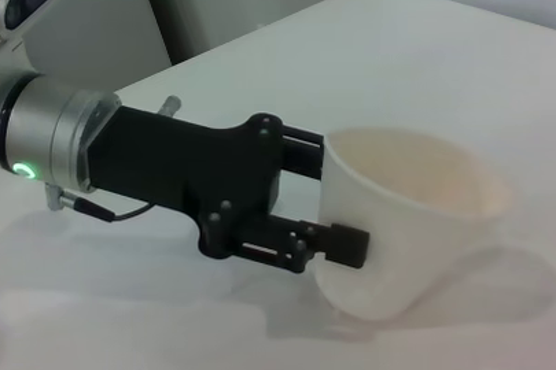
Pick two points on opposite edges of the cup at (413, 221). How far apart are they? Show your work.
True size ~ 9.0 cm
Edges: (407, 308), (420, 133)
Apparent size = sqrt((420 - 407)**2 + (308 - 133)**2) = 175 px
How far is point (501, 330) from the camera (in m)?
0.406
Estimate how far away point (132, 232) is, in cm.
57.7
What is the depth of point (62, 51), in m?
2.218
